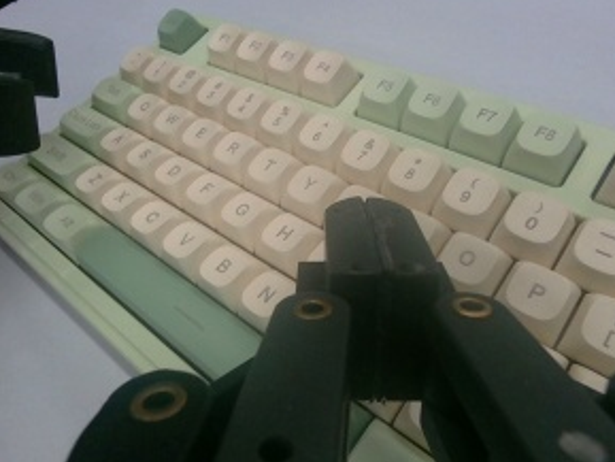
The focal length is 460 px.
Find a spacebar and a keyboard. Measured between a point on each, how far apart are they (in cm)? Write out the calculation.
Spacebar: pixel (201, 331), depth ≈ 13.1 cm
Keyboard: pixel (592, 224), depth ≈ 11.7 cm
Difference across the image ≈ 10.8 cm
Depth difference = 13.1 − 11.7 = 1.4 cm
Total distance = √(difference across the image² + depth difference²) = √(10.8² + 1.4²) = 10.9 cm
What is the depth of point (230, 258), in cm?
14.2
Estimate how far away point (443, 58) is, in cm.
22.5
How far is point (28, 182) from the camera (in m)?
0.186
